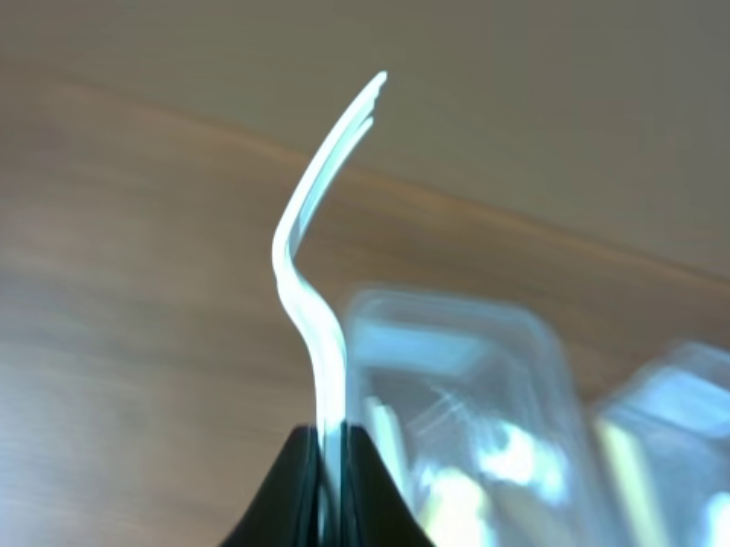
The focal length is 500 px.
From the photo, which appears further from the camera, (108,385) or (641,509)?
(641,509)

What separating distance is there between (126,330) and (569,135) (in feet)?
1.295

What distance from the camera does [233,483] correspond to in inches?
11.97

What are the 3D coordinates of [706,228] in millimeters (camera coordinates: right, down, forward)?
(340, -45, 512)

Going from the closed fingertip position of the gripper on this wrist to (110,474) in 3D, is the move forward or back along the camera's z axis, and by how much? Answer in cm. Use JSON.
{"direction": "forward", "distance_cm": 19.1}

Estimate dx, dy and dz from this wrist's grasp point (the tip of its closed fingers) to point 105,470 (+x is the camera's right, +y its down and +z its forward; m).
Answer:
(-0.150, 0.085, 0.191)

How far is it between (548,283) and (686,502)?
0.205 meters

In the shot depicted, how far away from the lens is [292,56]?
15.94 inches

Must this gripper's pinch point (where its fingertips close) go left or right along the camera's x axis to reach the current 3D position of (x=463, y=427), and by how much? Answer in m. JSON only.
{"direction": "right", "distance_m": 0.080}

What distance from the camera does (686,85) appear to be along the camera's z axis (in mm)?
394

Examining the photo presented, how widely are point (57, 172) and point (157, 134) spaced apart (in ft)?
0.312

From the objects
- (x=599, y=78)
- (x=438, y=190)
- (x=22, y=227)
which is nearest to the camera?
(x=22, y=227)

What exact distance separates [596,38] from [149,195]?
37.0 cm

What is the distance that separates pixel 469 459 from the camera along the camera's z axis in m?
0.361

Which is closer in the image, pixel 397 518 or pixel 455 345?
pixel 397 518

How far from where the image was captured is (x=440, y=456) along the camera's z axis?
14.01 inches

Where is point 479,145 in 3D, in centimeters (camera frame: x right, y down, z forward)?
(10.4, -11.7, 45.8)

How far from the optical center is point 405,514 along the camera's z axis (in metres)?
0.062

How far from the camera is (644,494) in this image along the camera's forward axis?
15.15 inches

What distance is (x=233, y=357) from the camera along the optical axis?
0.350 m

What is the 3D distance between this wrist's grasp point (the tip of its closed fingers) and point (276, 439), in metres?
0.251

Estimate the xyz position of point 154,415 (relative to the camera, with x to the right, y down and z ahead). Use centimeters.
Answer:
(-13.7, 9.3, 31.2)

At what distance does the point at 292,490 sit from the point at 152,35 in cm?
43.9

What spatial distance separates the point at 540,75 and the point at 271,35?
0.711 feet

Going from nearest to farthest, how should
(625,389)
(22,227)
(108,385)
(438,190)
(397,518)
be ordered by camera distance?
(397,518), (108,385), (22,227), (625,389), (438,190)

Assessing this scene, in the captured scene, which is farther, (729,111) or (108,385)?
(729,111)

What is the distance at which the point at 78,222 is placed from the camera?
373 mm
